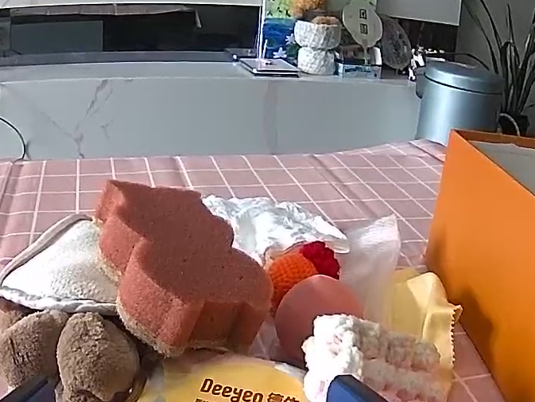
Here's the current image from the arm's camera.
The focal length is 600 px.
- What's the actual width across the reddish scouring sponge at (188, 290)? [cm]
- About 8.0 cm.
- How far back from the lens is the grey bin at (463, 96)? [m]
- About 1.523 m.
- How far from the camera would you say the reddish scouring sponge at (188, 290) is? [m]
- About 0.280 m.
